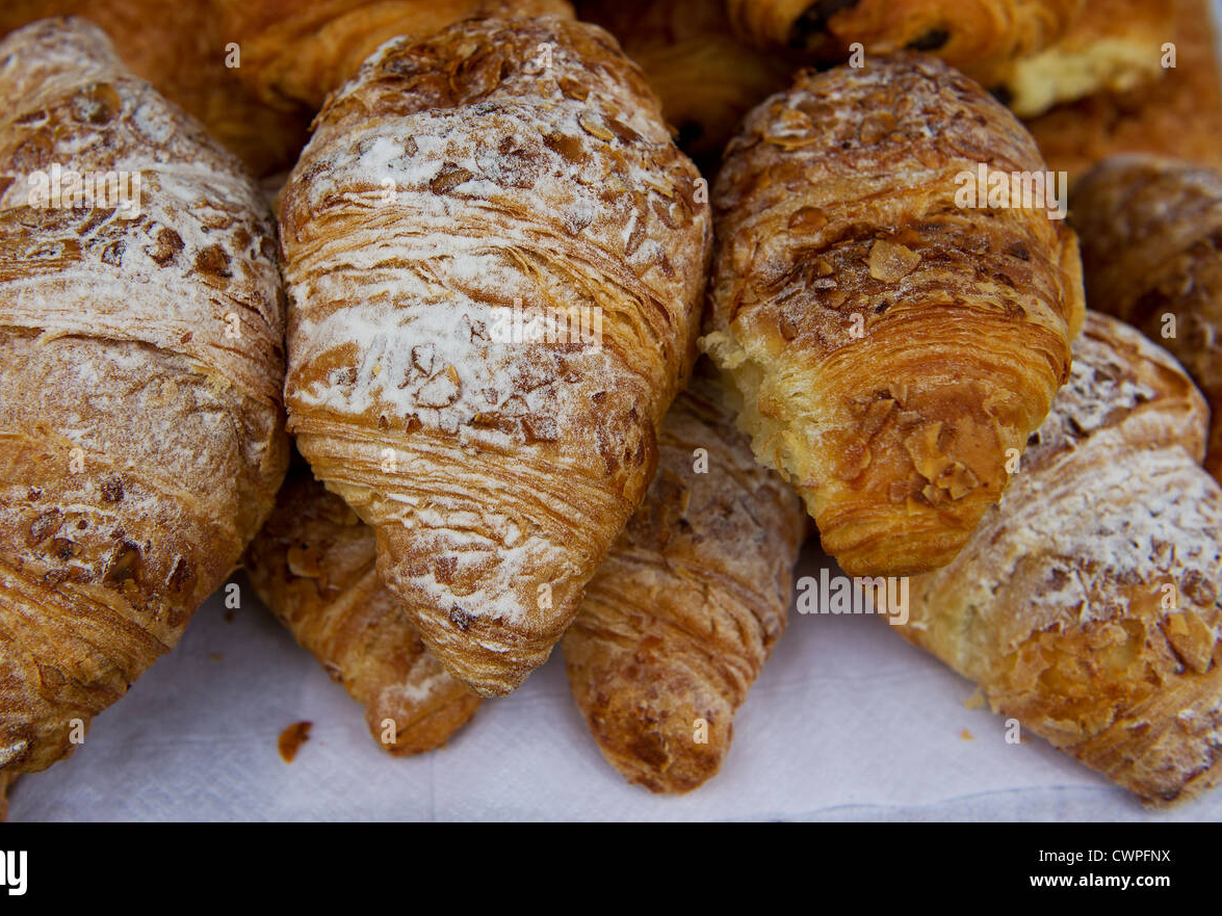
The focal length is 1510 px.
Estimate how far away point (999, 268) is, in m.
0.304
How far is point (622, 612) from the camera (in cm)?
34.3
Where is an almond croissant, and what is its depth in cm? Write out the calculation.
Location: (85, 397)
Edge pixels: (42, 765), (107, 41)
Size in the image = √((107 - 42)² + (765 - 41)²) = 727 px
Actual size ≈ 14.5 cm
Distance from the camera = focal length × actual size / size in the image = 1510 × 14.5 / 727 = 30.1 cm
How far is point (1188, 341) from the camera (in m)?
0.388
